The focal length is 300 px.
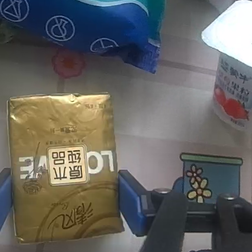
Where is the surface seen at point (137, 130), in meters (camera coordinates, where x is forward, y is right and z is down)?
(0.200, 0.008, 0.003)

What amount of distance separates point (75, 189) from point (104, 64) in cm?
9.3

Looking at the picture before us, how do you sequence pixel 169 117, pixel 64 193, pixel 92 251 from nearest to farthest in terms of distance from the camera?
pixel 64 193
pixel 92 251
pixel 169 117

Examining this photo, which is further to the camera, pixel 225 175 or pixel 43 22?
pixel 225 175

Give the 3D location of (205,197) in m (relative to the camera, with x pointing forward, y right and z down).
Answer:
(0.203, 0.056, 0.049)

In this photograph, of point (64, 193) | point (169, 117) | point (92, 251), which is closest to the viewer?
point (64, 193)

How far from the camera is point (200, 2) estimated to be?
22.9 centimetres

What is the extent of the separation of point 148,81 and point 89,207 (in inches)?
3.93

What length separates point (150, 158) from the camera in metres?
0.199

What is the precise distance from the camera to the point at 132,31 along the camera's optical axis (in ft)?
0.528

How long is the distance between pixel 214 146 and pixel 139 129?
5.7 cm

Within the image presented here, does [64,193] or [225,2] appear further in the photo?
[225,2]

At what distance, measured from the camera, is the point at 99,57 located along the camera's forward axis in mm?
200

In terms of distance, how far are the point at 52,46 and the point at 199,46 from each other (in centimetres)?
10.9

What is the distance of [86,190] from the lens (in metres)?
0.143

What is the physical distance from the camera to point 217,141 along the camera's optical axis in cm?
21.4

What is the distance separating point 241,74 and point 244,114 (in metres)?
0.031

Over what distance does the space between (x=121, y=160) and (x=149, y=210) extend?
0.285ft

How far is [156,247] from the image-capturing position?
2.86 inches

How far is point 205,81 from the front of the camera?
21.9 cm

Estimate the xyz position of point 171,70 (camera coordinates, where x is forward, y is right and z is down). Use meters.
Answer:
(0.212, 0.033, -0.038)

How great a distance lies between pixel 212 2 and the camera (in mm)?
225

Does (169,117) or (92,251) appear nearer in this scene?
(92,251)
